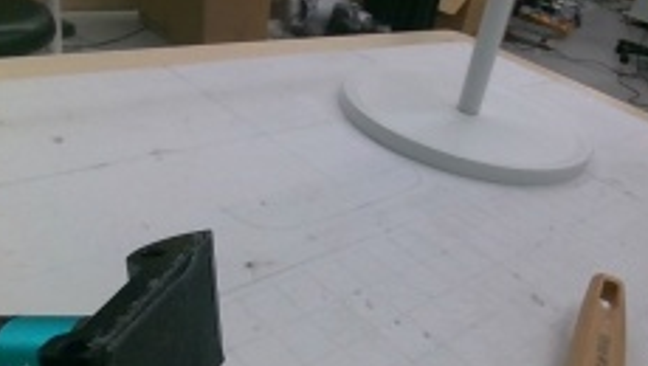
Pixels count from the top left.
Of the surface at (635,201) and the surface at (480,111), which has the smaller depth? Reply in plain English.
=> The surface at (635,201) is closest.
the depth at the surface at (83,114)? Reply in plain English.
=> The surface at (83,114) sits about 40.9 cm away.
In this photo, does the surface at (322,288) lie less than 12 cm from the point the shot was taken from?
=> nope
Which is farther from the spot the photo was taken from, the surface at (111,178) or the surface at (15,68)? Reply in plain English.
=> It's the surface at (15,68).
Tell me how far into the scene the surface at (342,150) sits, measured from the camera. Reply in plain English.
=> Looks like 42.4 cm.
